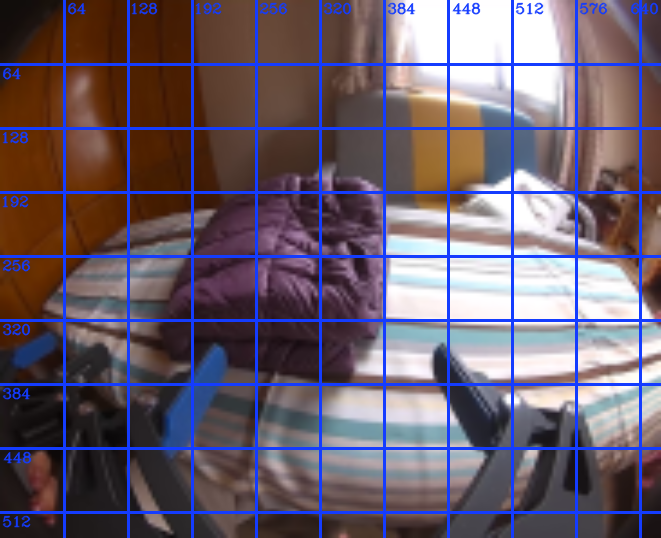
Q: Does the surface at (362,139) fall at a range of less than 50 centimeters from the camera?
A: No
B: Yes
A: A
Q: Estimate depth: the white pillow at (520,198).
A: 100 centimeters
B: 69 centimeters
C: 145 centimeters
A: B
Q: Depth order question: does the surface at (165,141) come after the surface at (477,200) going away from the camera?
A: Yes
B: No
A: A
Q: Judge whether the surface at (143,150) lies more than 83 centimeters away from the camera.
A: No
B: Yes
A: B
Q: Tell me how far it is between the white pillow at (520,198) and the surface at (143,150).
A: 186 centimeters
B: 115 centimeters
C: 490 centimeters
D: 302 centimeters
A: A
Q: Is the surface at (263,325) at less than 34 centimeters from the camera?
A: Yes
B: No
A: A
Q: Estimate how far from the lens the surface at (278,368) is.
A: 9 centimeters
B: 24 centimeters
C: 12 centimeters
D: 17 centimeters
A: B
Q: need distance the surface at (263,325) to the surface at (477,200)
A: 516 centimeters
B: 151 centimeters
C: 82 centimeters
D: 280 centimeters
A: C
